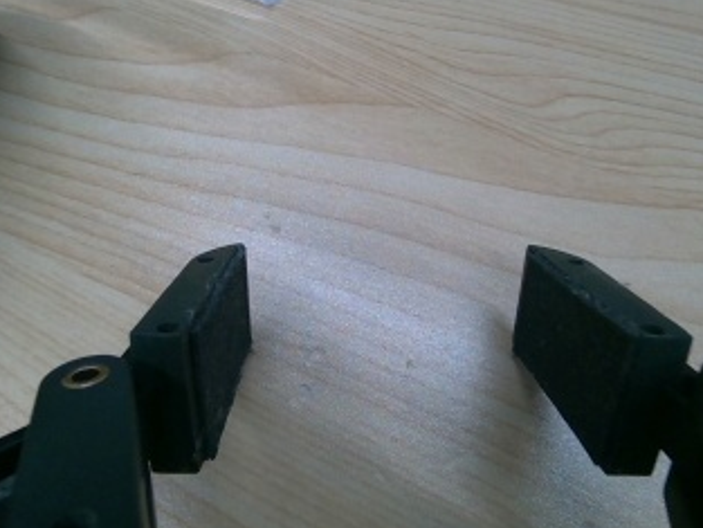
between the spot at pixel x=605, y=443 and the spot at pixel x=459, y=241 which is further from camera the spot at pixel x=459, y=241
distance from camera to the spot at pixel x=495, y=340 (centimeters)? 10.8 cm
Which of the two, the spot at pixel x=517, y=277 or the spot at pixel x=169, y=398, is further from the camera? the spot at pixel x=517, y=277
Q: distance between the spot at pixel x=439, y=185 and the spot at pixel x=495, y=340 (centimeters)? 4.4 cm
How much is the distance from the spot at pixel x=355, y=185 to the spot at pixel x=169, y=398 (centimeters)? 7.8 cm
Depth to the spot at pixel x=439, y=185, please. Answer in centimeters. 12.8 cm
From the camera, how far is the spot at pixel x=355, y=185 (centimeters)? 12.8 cm
